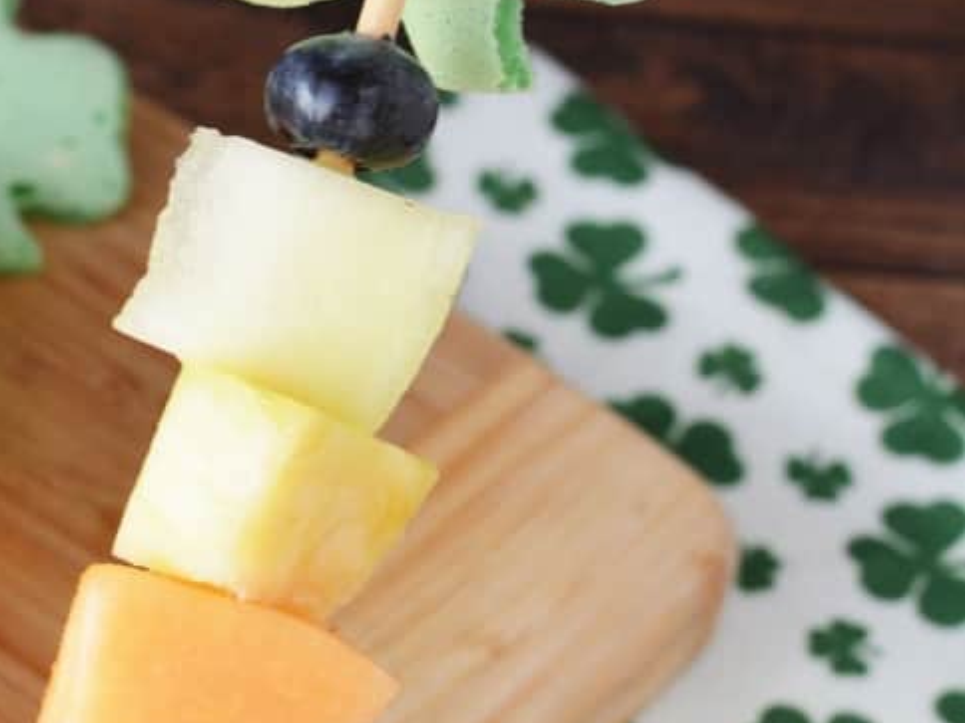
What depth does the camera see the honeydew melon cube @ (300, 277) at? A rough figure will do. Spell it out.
Forty-five centimetres.
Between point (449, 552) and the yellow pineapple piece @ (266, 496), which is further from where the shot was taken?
Point (449, 552).
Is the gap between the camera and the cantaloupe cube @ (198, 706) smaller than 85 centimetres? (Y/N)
Y.
